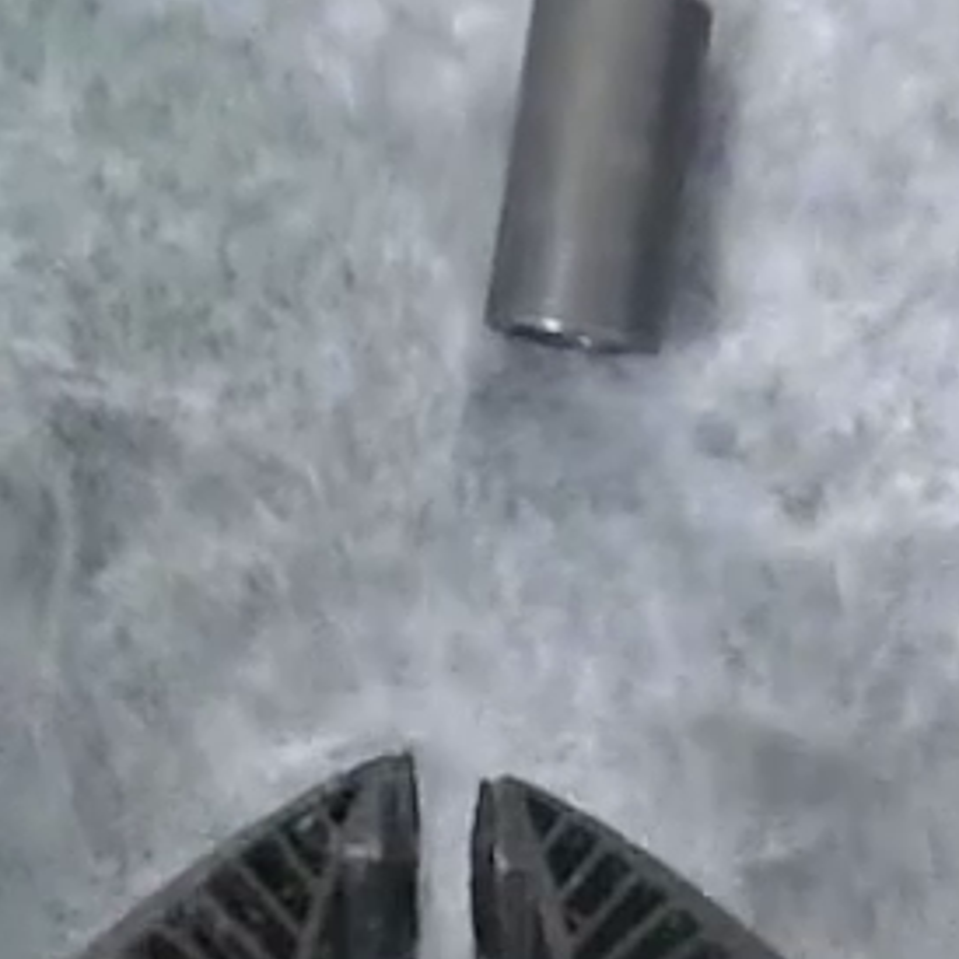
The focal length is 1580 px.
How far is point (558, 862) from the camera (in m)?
0.120
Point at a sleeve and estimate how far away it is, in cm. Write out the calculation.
Position in the image: (603, 155)
Opposite edges: (512, 148), (692, 175)
Size in pixels = sqrt((692 - 512)^2 + (175 - 148)^2) = 182 px
True size ≈ 1.9 cm
Distance = focal length * true size / size in pixels = 1580 * 1.9 / 182 = 16.5 cm
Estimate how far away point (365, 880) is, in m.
0.116
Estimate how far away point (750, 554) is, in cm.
17.2
